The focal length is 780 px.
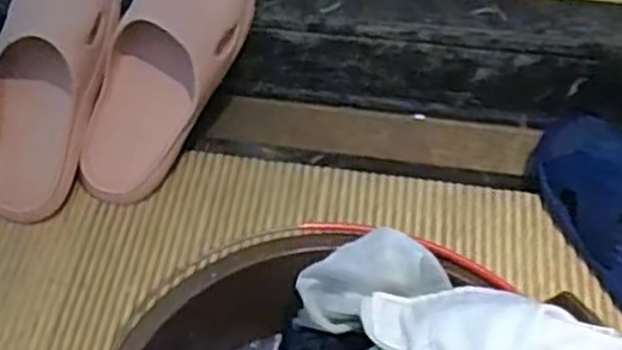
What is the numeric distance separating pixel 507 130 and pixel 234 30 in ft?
0.935

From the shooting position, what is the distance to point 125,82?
69.4cm

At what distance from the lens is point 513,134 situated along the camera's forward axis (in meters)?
0.790

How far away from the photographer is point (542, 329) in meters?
0.382

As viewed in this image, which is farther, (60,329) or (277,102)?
(277,102)

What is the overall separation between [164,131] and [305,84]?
0.503 ft

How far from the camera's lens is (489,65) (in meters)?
0.747

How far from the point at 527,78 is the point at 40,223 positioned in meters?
0.463

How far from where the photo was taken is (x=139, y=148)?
27.27 inches

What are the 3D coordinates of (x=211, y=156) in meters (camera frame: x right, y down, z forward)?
(-0.095, -0.018, 0.734)

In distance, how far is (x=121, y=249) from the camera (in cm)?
66.7

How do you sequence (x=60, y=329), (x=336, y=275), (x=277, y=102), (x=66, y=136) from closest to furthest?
(x=336, y=275) → (x=60, y=329) → (x=66, y=136) → (x=277, y=102)

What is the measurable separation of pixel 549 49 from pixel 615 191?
5.60 inches

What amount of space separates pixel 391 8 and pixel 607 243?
279 millimetres

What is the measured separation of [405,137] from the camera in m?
0.769

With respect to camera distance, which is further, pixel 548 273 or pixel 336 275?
pixel 548 273

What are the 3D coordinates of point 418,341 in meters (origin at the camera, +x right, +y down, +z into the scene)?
(0.053, 0.083, 0.395)

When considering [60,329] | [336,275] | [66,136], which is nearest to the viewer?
[336,275]

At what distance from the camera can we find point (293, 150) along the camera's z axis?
74.6 cm

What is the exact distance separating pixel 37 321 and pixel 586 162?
0.483 meters

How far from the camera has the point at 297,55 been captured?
0.754 metres

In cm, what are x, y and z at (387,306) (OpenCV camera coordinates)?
(4.1, 7.1, 42.6)

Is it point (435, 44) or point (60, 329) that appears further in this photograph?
point (435, 44)
